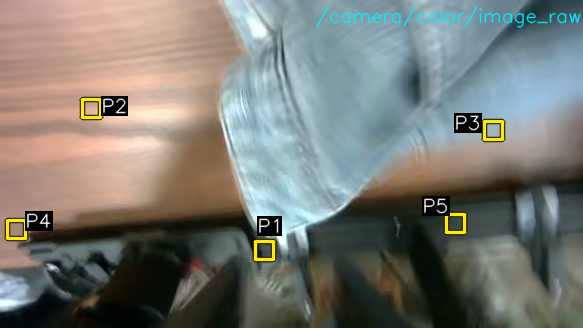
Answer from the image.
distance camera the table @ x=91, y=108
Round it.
Approx. 9 inches
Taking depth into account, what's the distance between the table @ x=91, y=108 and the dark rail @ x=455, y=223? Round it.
Approx. 12 inches
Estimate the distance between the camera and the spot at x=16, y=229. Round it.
Approx. 12 inches
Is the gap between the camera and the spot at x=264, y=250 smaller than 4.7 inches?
No
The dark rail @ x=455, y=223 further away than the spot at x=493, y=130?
Yes
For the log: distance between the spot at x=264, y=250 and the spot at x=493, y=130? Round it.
Approx. 8 inches
